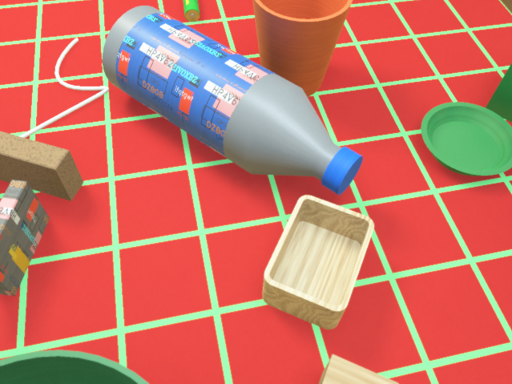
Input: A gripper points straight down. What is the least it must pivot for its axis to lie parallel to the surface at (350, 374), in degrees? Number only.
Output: 90
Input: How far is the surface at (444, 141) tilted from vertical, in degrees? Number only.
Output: 90
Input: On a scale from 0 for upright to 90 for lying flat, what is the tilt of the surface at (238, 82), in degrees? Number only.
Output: 78
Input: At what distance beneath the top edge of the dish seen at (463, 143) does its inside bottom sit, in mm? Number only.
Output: 10
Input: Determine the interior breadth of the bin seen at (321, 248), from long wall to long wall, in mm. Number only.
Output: 45
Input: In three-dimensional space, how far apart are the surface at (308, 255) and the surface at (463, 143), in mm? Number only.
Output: 164
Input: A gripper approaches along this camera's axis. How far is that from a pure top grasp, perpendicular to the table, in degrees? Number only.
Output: 35
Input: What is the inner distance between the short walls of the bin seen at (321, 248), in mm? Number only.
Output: 63
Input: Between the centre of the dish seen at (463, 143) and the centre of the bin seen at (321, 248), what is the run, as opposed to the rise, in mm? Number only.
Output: 167
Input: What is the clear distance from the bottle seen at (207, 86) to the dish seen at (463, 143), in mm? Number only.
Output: 69
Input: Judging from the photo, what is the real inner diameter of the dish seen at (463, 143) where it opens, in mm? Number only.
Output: 66
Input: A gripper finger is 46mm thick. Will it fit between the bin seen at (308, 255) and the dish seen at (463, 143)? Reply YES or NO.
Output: YES.
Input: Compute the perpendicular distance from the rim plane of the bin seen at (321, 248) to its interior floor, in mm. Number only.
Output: 28
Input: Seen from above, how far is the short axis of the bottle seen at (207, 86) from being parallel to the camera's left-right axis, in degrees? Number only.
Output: 54
